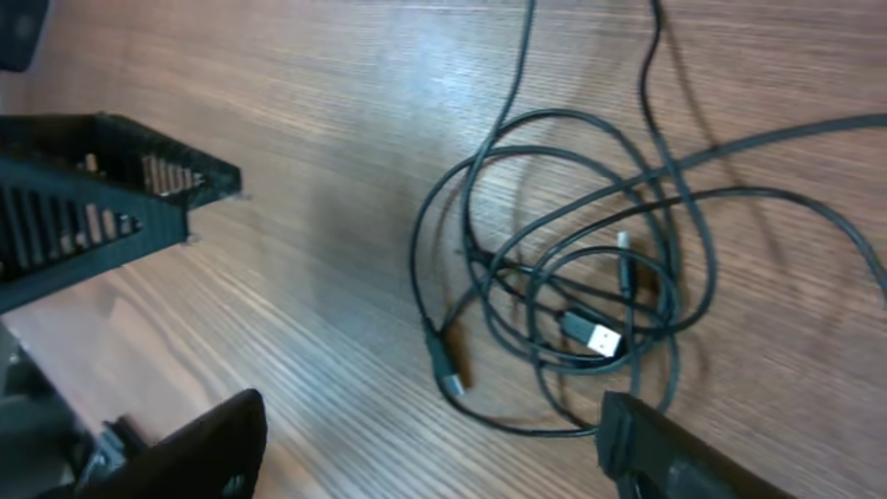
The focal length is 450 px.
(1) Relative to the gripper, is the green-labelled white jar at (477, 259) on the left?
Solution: No green-labelled white jar in view, so I can't say.
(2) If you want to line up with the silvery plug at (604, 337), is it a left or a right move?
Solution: Going by the photo, right.
